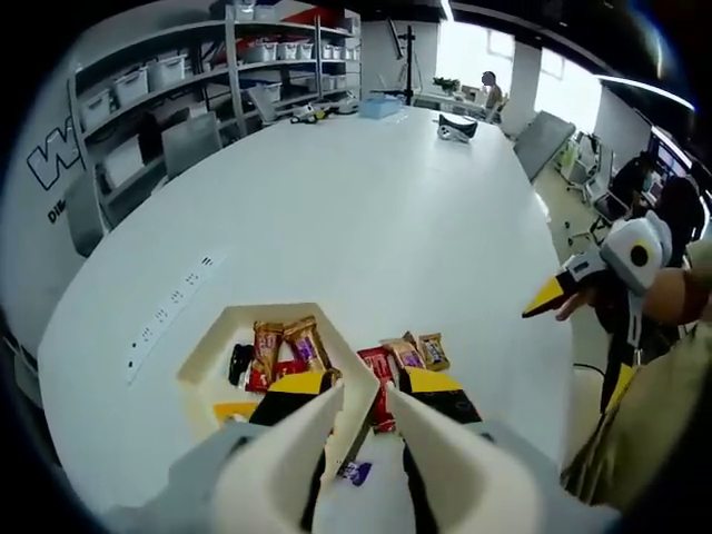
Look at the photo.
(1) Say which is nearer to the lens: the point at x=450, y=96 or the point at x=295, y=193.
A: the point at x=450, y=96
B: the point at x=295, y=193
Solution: B
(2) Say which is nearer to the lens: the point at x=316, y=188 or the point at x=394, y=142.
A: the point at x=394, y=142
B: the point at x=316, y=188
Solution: B
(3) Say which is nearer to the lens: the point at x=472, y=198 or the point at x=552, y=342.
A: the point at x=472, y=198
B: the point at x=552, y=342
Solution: B
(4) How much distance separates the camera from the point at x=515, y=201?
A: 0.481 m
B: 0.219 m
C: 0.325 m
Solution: A
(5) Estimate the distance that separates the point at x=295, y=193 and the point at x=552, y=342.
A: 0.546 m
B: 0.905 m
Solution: A
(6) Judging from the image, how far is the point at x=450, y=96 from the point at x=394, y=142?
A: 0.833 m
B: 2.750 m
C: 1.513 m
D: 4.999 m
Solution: B
